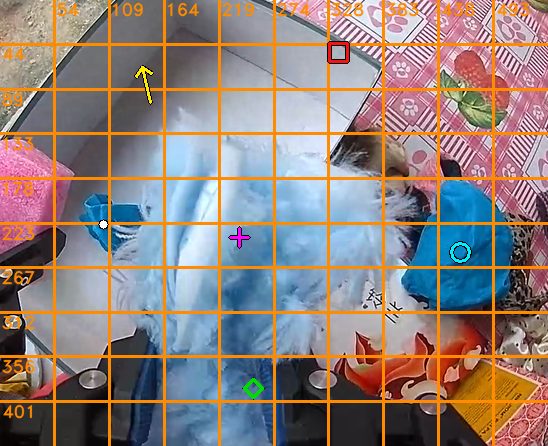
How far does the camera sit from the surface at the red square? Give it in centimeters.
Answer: 23.7 cm.
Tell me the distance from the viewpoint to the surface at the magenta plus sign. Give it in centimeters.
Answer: 9.1 cm.
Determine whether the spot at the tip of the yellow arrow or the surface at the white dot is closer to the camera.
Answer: The surface at the white dot.
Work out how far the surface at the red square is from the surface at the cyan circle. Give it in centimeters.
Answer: 15.7 cm.
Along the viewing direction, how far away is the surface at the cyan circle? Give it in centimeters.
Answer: 21.0 cm.
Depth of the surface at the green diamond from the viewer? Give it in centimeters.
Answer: 9.3 cm.
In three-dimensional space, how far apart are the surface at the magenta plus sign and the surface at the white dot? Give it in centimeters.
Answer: 19.1 cm.
